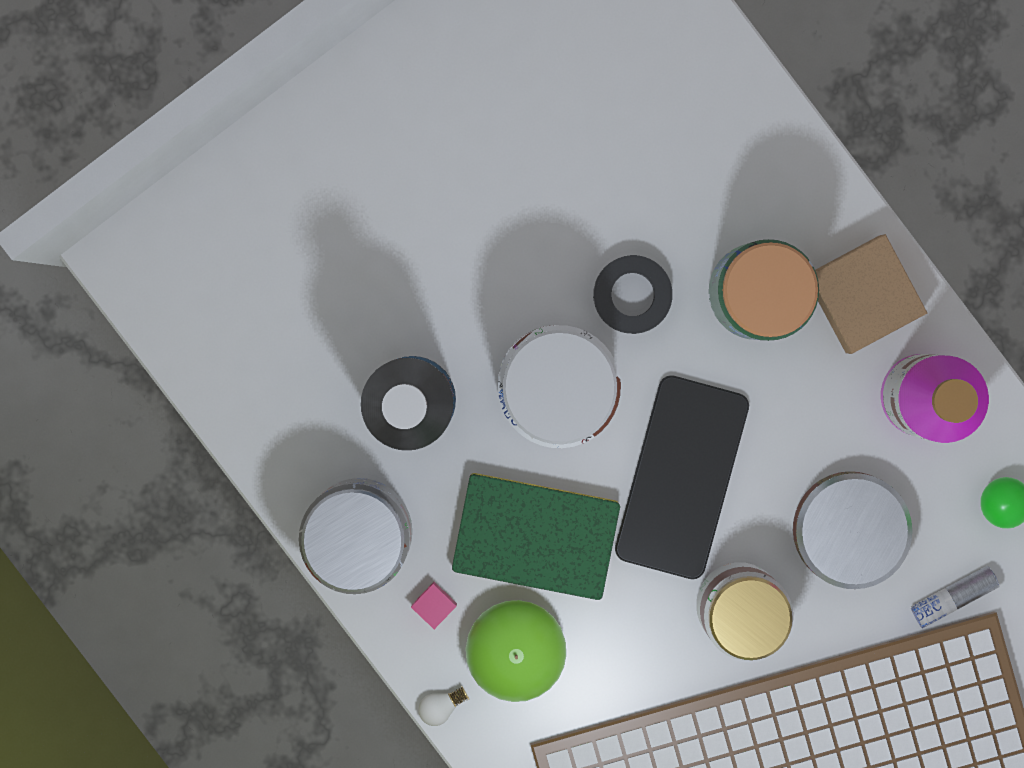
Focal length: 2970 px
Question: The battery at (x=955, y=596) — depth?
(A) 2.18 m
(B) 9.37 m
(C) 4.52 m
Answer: A

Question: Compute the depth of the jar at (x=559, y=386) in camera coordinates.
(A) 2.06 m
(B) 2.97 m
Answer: A

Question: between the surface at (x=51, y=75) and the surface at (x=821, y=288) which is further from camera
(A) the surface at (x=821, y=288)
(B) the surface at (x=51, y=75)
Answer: B

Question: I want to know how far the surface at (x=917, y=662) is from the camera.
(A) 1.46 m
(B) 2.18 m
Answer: B

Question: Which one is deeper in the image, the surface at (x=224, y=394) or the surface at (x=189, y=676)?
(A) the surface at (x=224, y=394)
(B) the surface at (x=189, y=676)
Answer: B

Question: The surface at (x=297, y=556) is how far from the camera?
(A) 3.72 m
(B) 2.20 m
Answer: B

